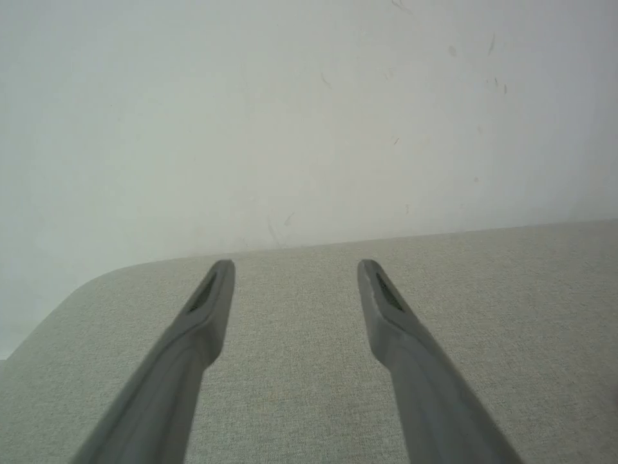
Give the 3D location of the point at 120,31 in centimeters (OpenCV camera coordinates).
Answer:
(-27.2, -28.9, 43.6)

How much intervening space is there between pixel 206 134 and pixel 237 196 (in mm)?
115

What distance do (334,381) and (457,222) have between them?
0.462 m

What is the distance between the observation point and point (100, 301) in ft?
1.320

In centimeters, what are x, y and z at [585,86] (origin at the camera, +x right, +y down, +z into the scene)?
(45.7, -24.1, 50.0)

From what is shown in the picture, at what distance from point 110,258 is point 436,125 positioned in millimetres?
643

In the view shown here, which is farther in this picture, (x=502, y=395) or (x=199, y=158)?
(x=199, y=158)

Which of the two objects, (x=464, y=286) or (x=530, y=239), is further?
(x=530, y=239)

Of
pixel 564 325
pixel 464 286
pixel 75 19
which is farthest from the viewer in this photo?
pixel 75 19

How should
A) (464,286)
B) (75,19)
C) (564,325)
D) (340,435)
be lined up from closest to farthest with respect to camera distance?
(340,435)
(564,325)
(464,286)
(75,19)

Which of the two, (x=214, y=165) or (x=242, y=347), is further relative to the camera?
(x=214, y=165)

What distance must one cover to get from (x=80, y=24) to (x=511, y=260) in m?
0.663

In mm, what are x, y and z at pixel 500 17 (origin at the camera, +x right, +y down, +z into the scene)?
(286, -321, 452)

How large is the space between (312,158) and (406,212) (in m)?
0.203

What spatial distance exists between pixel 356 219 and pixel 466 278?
0.861ft

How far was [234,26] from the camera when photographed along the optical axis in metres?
0.442

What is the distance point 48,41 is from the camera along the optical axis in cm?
43.4

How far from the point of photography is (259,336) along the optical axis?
0.987 ft

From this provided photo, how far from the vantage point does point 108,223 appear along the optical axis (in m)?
0.572

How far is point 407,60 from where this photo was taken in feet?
1.551

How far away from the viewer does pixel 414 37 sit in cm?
46.0

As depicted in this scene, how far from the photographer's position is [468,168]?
0.557 m

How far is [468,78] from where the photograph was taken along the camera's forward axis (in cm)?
48.8
